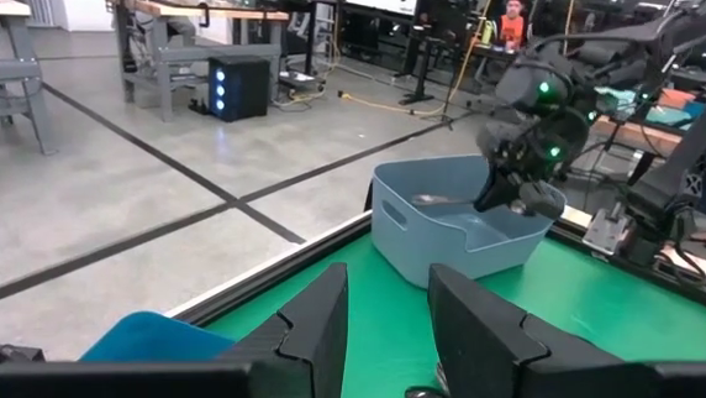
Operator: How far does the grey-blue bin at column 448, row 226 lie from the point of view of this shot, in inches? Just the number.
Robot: 18.2
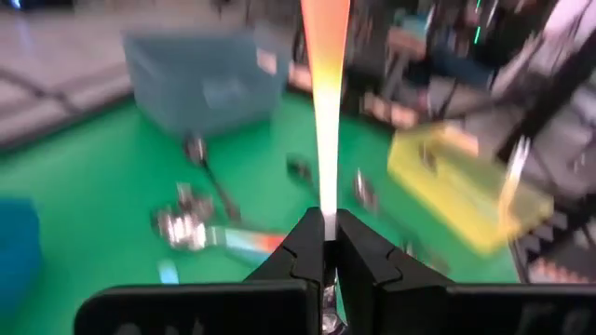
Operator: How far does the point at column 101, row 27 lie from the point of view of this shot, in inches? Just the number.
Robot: 103.9
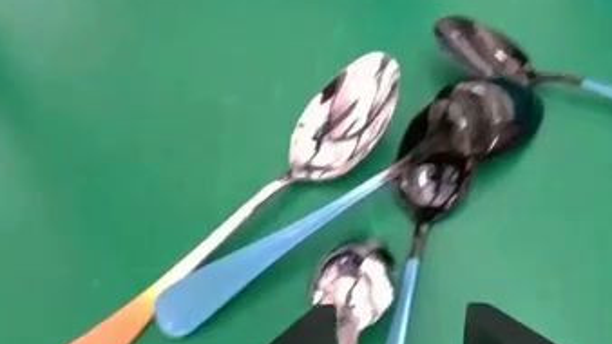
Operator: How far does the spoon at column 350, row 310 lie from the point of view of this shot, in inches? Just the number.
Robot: 8.6
